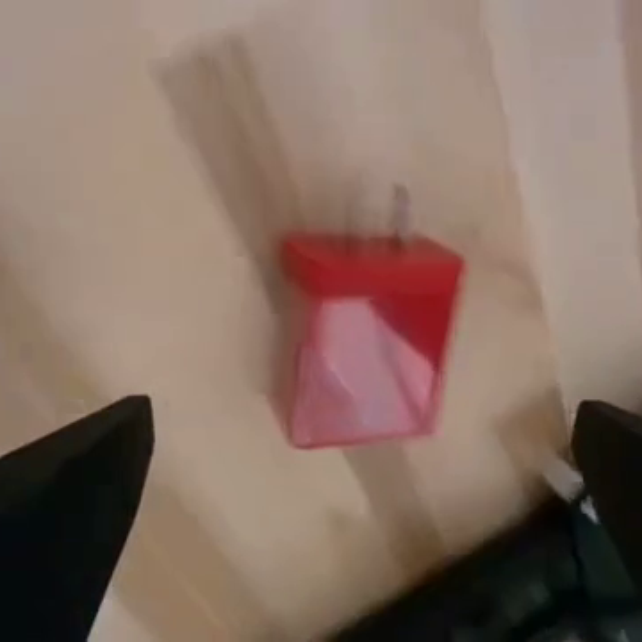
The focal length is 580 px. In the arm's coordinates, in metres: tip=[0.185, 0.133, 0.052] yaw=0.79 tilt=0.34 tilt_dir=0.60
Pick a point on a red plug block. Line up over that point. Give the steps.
Red plug block: at (364, 348)
Where the gripper would land: (269, 295)
Offset right in the image ≈ 0.019 m
Offset up in the image ≈ -0.008 m
Image right, in the arm's axes = (cos(yaw), sin(yaw)) = (cos(0.79), sin(0.79)) = (0.704, 0.710)
Image up, in the arm's axes = (-sin(yaw), cos(yaw)) = (-0.710, 0.704)
Move = offset right × image right + offset up × image up = 0.019 × (0.704, 0.710) + (-0.008) × (-0.710, 0.704) = (0.019, 0.008) m
New position = tip + move = (0.185, 0.133) + (0.019, 0.008) = (0.204, 0.141) m
Distance to move = √(0.019² + 0.008²) = 0.021 m
Already lined up (within 0.02 m)? 0.021 ≥ 0.02, so no
